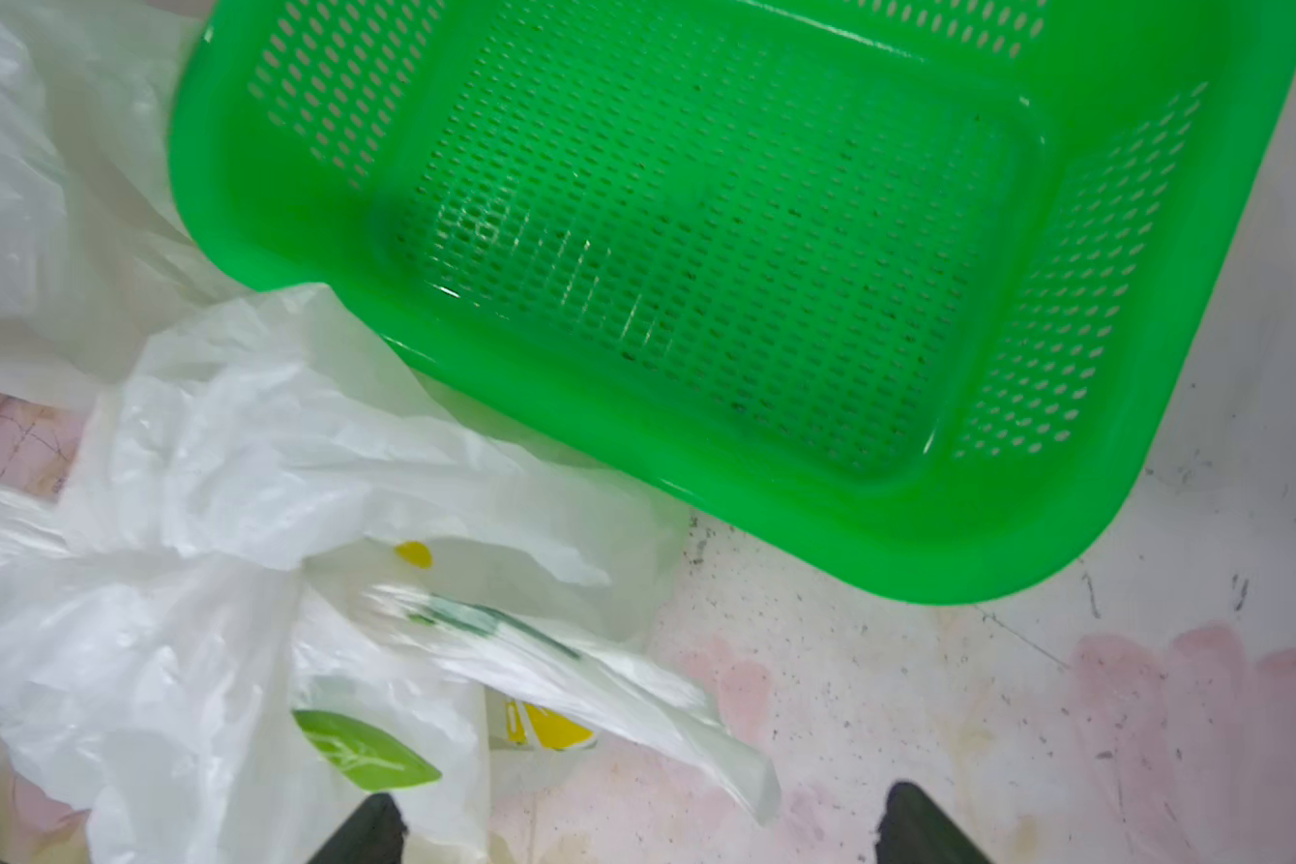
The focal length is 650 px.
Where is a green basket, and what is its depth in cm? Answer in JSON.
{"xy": [774, 180], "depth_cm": 31.8}
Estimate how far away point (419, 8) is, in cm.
33.0
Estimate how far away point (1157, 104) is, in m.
0.24
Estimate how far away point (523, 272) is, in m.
0.33
